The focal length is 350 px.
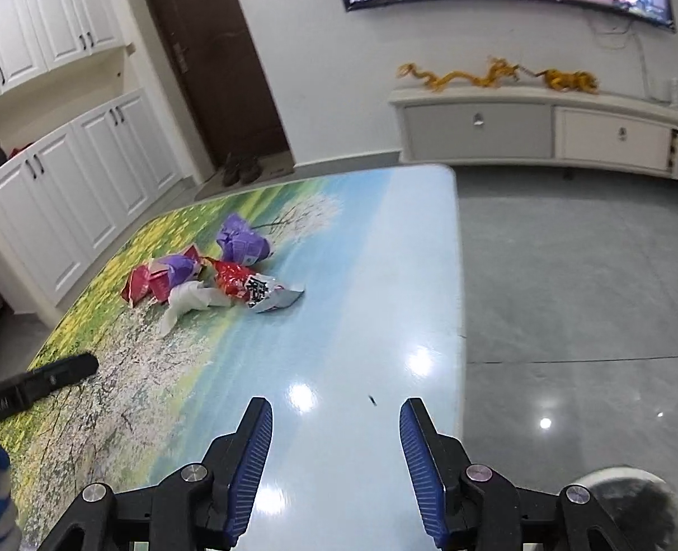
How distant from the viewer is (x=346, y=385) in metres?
0.219

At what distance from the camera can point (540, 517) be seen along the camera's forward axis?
0.052 m

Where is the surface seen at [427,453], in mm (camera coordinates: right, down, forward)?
(23, 45, 78)

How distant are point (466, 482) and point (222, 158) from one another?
285.7 cm

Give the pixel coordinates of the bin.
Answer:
(647, 542)

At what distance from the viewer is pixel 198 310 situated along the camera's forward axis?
12.58 inches

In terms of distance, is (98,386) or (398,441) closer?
(398,441)

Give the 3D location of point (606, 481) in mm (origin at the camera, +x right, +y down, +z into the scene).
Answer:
(299, 214, 242)

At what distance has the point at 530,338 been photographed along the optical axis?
720mm

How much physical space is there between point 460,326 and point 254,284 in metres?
0.175

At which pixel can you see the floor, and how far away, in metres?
[608, 296], 0.740 metres

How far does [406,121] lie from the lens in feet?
4.012

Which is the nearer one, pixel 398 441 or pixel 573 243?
pixel 398 441

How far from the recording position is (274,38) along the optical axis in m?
1.350

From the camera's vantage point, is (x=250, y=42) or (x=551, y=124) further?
(x=250, y=42)

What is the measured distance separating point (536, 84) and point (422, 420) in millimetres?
1576

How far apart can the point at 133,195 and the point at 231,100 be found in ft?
3.175

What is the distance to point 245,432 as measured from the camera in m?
0.087

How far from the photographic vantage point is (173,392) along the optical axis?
0.822 ft

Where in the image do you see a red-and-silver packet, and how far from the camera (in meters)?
(250, 287), 0.298 meters
